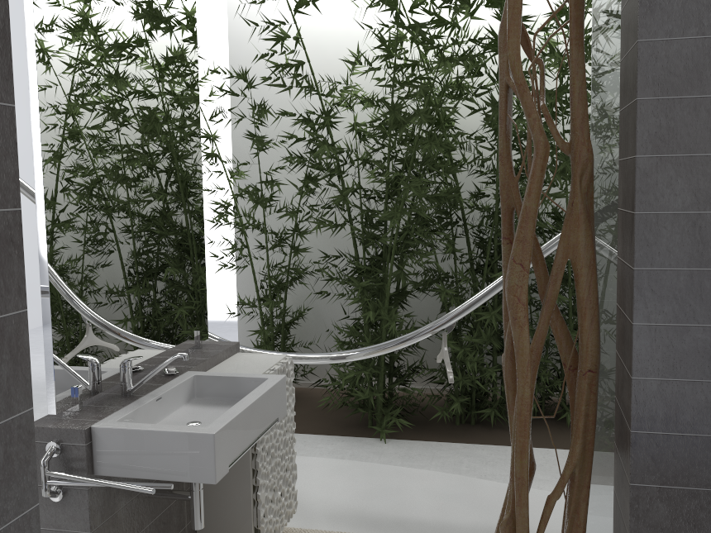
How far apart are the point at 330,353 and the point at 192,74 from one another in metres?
1.55

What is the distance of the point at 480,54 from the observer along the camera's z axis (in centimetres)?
500

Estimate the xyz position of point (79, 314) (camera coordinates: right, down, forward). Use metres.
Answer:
(-0.87, 0.15, 2.32)

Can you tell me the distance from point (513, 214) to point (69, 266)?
1349 mm

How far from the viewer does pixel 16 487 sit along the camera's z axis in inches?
37.7

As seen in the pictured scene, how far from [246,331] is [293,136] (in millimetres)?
1880

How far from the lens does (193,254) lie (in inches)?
123

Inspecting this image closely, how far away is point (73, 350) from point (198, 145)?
1.19 m

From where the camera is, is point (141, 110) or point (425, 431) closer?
point (141, 110)

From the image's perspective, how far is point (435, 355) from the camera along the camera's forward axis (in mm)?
6088

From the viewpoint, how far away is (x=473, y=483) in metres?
3.80

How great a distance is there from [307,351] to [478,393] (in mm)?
1638

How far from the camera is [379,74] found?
19.5ft

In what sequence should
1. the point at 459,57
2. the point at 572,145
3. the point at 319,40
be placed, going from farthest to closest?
the point at 319,40 > the point at 459,57 > the point at 572,145

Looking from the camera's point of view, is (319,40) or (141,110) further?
(319,40)

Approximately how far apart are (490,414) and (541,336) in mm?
3369

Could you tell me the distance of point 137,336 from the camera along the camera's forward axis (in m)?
2.67

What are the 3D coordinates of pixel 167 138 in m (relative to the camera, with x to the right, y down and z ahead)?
(-0.74, -0.50, 2.87)

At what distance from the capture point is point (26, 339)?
0.97 meters

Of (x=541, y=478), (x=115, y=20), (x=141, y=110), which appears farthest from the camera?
(x=541, y=478)

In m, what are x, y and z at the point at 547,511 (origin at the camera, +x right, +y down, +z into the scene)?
(0.51, 0.65, 1.95)

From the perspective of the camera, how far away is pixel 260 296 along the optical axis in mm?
6368

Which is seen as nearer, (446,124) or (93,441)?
(93,441)
